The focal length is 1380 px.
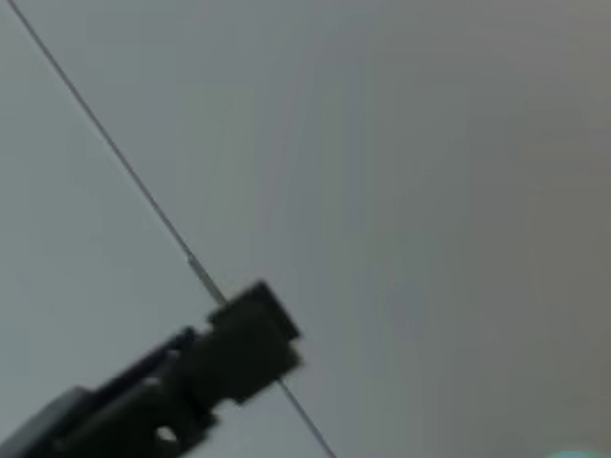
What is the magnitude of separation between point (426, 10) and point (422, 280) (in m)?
0.124

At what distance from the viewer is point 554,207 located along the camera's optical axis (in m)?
0.546

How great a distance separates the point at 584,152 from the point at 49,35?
26.9 centimetres

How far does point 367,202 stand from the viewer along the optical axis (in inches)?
23.44

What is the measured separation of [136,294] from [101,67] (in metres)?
0.127

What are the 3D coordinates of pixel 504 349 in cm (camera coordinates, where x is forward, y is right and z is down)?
(59.1, 8.3, 5.0)

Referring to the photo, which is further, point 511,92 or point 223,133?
point 223,133

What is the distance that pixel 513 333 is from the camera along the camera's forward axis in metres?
0.585

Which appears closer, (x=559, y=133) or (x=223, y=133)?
(x=559, y=133)

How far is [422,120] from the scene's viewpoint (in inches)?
22.05

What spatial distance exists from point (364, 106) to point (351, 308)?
103mm

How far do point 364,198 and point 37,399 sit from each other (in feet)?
0.977

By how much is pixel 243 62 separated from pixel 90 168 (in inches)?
4.95

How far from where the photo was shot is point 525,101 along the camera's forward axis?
1.741 ft

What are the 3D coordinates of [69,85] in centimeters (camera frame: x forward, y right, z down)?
(66.7, -11.5, -7.0)

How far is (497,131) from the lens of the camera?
54.4 cm

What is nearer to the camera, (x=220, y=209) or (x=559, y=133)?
(x=559, y=133)

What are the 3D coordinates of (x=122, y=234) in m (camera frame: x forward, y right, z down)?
(0.695, -0.092, 0.003)

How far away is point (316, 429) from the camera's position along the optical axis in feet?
2.225

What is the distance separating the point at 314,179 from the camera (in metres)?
0.606

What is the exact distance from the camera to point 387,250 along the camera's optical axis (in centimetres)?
60.2
